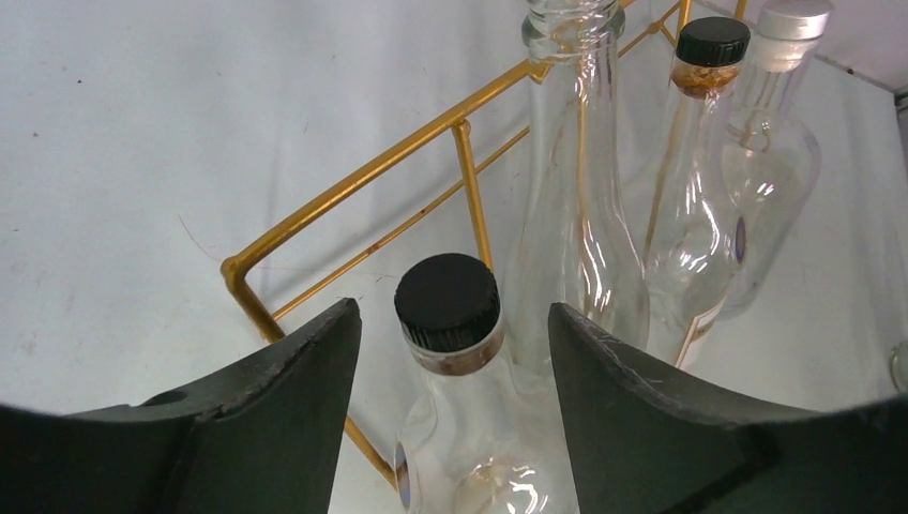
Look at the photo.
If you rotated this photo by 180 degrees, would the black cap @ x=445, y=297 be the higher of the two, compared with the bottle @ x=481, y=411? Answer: no
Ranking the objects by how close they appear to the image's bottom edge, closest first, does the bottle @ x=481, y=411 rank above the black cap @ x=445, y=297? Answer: yes
